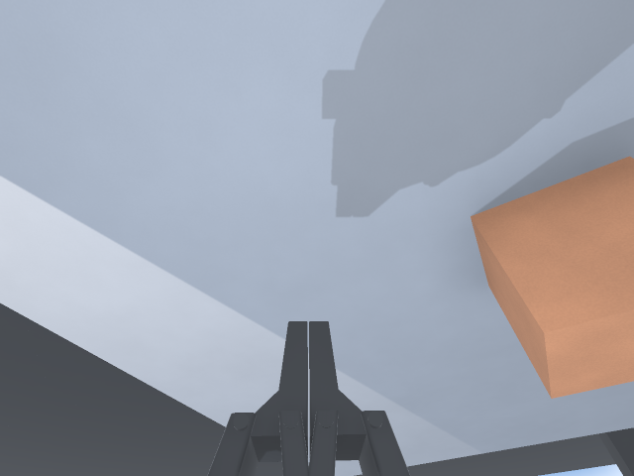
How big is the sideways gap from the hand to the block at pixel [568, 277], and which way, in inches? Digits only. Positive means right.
+4.0
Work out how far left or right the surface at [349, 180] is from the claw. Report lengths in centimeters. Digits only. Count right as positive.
+2.0
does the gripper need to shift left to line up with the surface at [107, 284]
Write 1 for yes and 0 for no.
1
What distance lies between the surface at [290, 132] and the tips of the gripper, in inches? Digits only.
3.4
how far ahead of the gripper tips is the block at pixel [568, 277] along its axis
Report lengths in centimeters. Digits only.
0.7
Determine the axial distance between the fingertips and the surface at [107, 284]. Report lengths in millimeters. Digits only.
57
